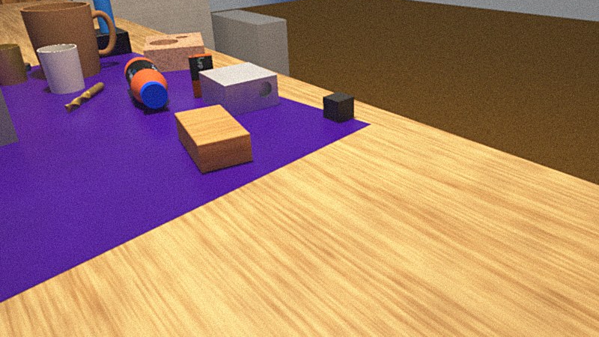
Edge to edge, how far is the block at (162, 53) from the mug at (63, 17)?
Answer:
4.4 centimeters
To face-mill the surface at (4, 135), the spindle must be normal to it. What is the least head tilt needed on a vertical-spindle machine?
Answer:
90 deg
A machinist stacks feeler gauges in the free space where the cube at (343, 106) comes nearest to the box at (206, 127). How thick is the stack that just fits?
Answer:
10.9 centimeters
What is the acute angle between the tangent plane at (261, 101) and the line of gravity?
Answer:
1 deg
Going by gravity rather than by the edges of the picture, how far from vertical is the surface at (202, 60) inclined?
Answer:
1 deg
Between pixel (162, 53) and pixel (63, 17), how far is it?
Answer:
14.0 centimeters
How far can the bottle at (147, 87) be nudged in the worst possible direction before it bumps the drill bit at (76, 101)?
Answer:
3.6 centimeters
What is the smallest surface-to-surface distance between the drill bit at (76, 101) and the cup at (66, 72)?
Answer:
2.4 centimeters
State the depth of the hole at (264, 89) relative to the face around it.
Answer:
0.8 centimeters
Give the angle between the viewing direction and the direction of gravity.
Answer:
62 deg
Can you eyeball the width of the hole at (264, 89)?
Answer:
1.9 centimeters
